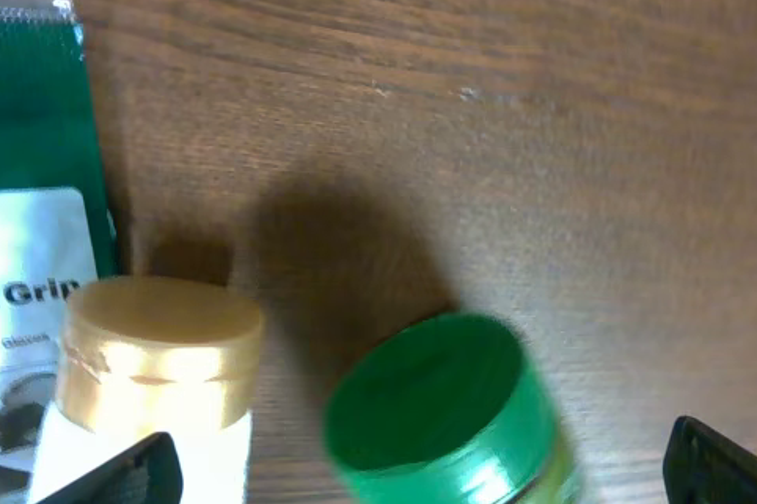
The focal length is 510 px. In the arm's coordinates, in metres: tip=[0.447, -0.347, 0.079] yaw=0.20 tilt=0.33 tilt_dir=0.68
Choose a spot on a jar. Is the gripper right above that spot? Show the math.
Jar: at (449, 449)
Where the gripper would land: (335, 307)
Error right in the image ≈ 0.017 m
Error up in the image ≈ -0.016 m
Image right, in the arm's axes = (cos(yaw), sin(yaw)) = (cos(0.20), sin(0.20)) = (0.980, 0.199)
Image up, in the arm's axes = (-sin(yaw), cos(yaw)) = (-0.199, 0.980)
Move = error right · image right + error up · image up = 0.017 · (0.980, 0.199) + (-0.016) · (-0.199, 0.980) = (0.020, -0.012) m
Goal = tip + move = (0.447, -0.347) + (0.020, -0.012) = (0.467, -0.359) m
Distance to move = √(0.020² + (-0.012)²) = 0.023 m
Lined up (within 0.02 m)? 0.023 ≥ 0.02, so no
